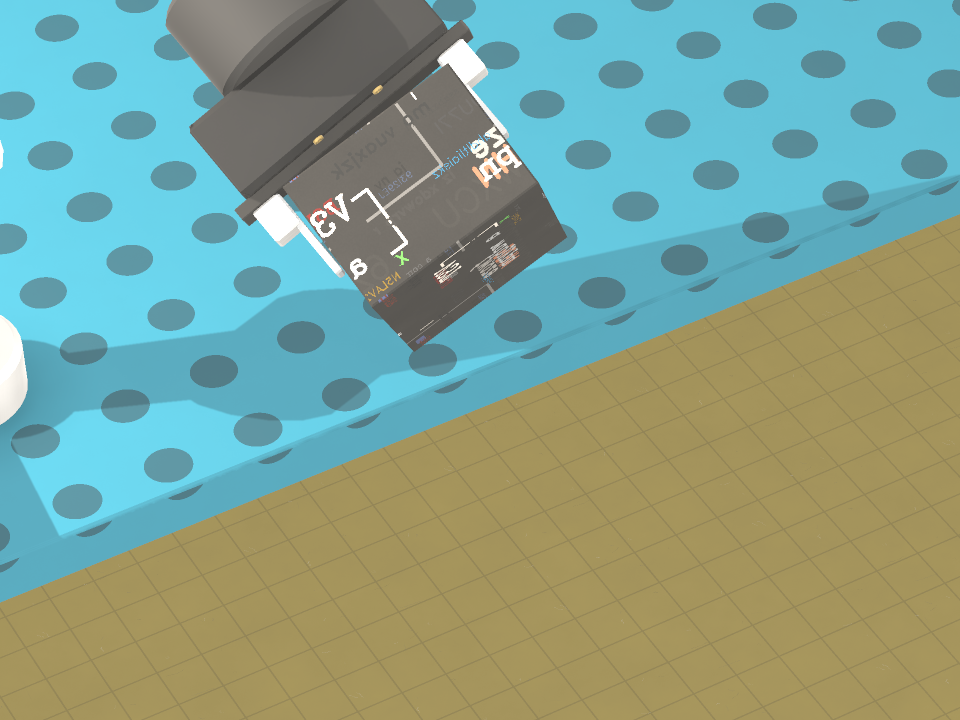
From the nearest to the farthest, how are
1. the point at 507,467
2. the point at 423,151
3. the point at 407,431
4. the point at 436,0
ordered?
1. the point at 423,151
2. the point at 407,431
3. the point at 436,0
4. the point at 507,467

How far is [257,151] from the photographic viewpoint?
5.852ft

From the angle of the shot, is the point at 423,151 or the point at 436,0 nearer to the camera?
the point at 423,151

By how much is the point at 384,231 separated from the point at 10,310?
1.875 feet

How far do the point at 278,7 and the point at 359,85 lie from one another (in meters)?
0.050

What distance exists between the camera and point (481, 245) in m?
1.744

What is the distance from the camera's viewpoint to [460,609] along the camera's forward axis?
10.197 feet

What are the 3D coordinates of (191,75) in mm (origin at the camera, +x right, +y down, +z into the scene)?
(-169, -167, 2384)

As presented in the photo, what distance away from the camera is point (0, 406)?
2.157m

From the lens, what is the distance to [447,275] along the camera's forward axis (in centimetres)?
175.3

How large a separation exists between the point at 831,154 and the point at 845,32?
11.2 cm

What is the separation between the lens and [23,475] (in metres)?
2.142

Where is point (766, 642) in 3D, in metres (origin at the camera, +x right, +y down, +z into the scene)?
(0.216, 0.213, 3.073)

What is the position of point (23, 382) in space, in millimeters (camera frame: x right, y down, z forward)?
(-244, 12, 2174)

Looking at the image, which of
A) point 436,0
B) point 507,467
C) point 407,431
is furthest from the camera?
point 507,467

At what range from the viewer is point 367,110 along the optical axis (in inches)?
70.32

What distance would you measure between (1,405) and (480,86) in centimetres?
37.8

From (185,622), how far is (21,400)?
94.9cm

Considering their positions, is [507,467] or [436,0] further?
[507,467]

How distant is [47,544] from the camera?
210.6 cm

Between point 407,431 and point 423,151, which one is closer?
point 423,151

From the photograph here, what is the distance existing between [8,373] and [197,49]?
41.1cm

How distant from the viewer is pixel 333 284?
2245mm
